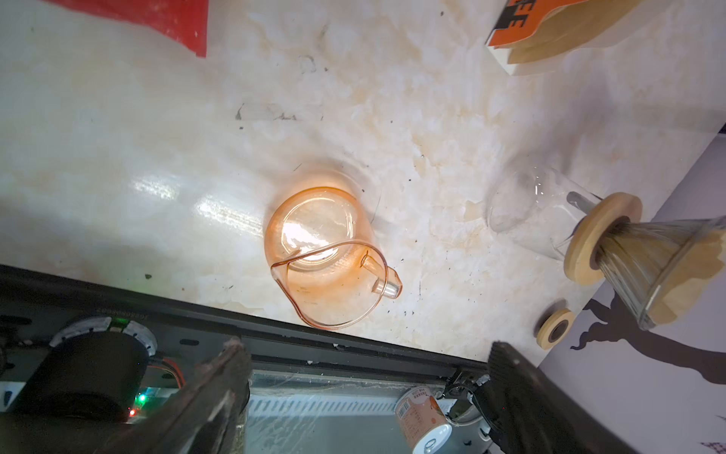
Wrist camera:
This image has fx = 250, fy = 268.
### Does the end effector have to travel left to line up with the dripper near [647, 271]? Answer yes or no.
No.

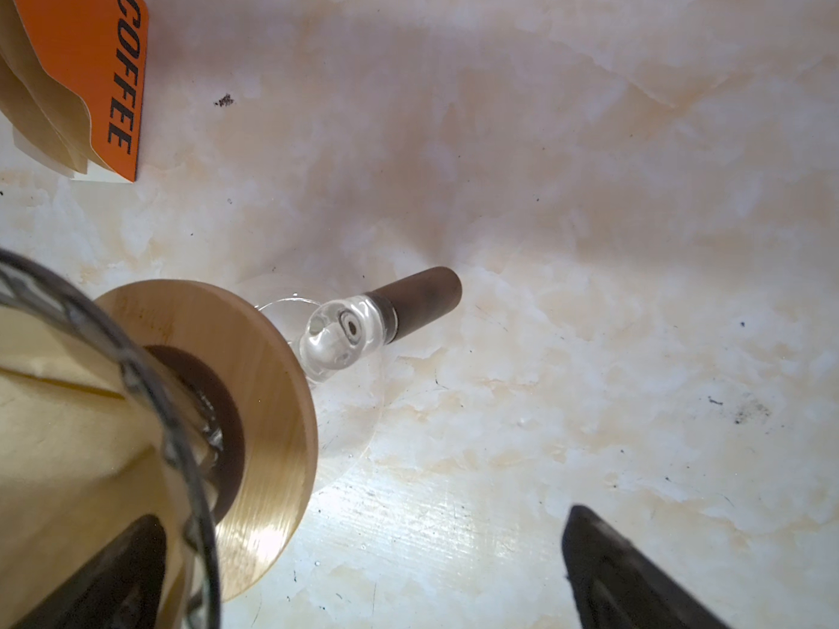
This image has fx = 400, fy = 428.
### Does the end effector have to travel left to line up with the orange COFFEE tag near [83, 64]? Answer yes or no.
Yes.

